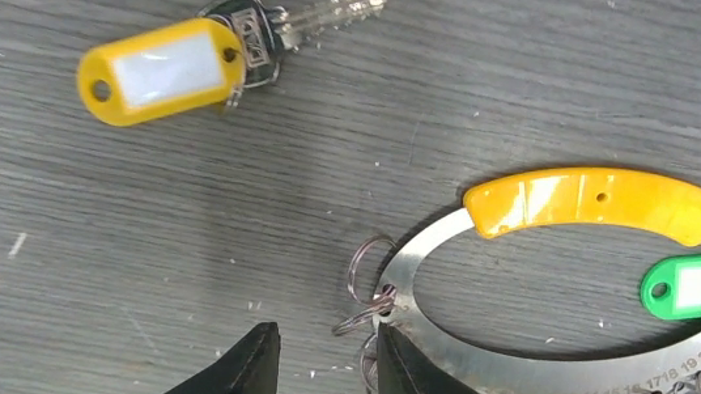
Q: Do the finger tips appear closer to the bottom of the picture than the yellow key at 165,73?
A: Yes.
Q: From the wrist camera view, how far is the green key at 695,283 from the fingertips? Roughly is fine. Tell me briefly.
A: Around 13 cm, I'd say.
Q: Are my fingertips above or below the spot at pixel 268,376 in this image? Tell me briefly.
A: In the image, the fingertips are above the spot at pixel 268,376.
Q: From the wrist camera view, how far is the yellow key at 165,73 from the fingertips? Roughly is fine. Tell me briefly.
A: Around 9 cm, I'd say.
